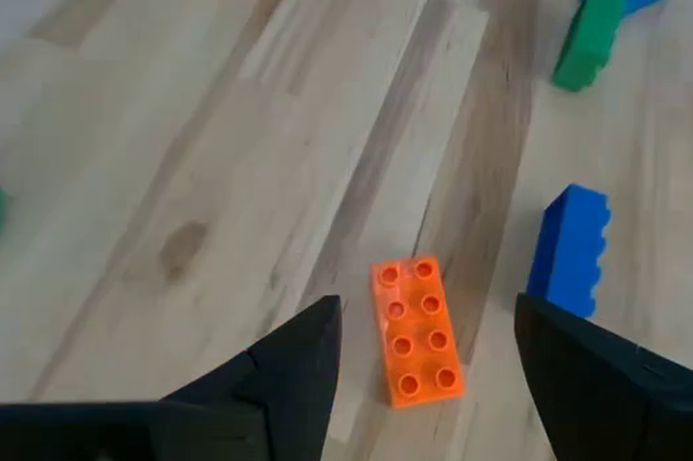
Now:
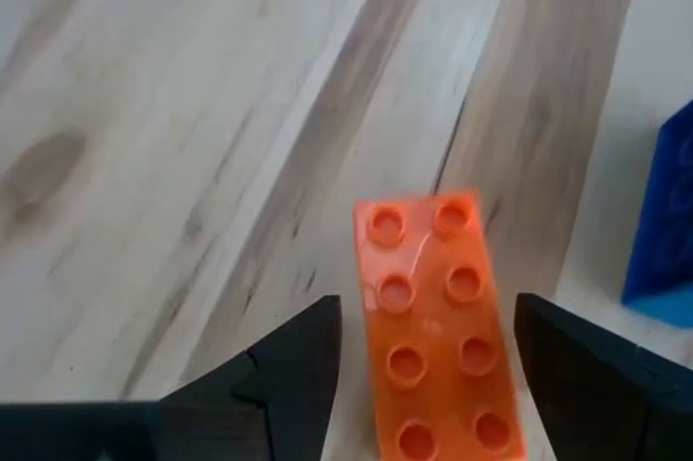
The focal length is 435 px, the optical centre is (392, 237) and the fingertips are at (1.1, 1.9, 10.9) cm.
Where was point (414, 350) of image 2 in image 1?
[406, 339]
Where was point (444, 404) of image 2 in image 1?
[422, 365]
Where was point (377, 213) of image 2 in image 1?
[384, 270]
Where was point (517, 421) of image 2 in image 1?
[459, 373]
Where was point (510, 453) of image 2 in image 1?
[455, 390]
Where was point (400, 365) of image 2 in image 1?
[399, 347]
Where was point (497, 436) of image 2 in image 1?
[448, 380]
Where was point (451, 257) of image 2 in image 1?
[424, 291]
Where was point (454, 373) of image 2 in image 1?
[427, 350]
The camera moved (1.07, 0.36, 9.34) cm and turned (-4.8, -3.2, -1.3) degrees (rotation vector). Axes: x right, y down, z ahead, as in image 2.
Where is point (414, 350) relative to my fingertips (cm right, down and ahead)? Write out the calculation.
In image 1: (406, 339)
Lens distortion: small
Corrected for the turn = (406, 339) rotated by (4.8, 3.2, 1.3) degrees = (428, 302)
Parallax in y = 302 − 350 = -48 px
Pixels from centre = 302 − 237 = 65 px
Depth = (focal length × move down − pixels from centre × move ahead) / parallax = (435 × 0.36 − 65 × 9.34) / (-48) = (156.6 − 607.1) / (-48) = -450.5 / (-48) = 9.4 cm
Right of the camera = (x − centre x) × depth / focal length = (414 − 392) × 9.4 / 435 = 0.5 cm
Down from the camera = (y − centre y) × depth / focal length = (350 − 237) × 9.4 / 435 = 2.4 cm
From the fingertips = (right, down, depth) − fingertips = (0.5, 2.4, 9.4) − (1.1, 1.9, 10.9) = (-0.6, 0.5, -1.5) cm
Between the fingers? yes
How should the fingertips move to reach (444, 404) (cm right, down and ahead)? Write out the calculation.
In image 1: (422, 365)
Lens distortion: small
Corrected for the turn = (422, 365) rotated by (4.8, 3.2, 1.3) degrees = (443, 328)
Parallax in y = 328 − 404 = -76 px
Pixels from centre = 328 − 237 = 91 px
Depth = (focal length × move down − pixels from centre × move ahead) / parallax = (435 × 0.36 − 91 × 9.34) / (-76) = (156.6 − 849.94) / (-76) = -693.34 / (-76) = 9.1 cm
Right of the camera = (x − centre x) × depth / focal length = (444 − 392) × 9.1 / 435 = 1.1 cm
Down from the camera = (y − centre y) × depth / focal length = (404 − 237) × 9.1 / 435 = 3.5 cm
From the fingertips = (right, down, depth) − fingertips = (1.1, 3.5, 9.1) − (1.1, 1.9, 10.9) = (0.0, 1.6, -1.8) cm
Between the fingers? yes
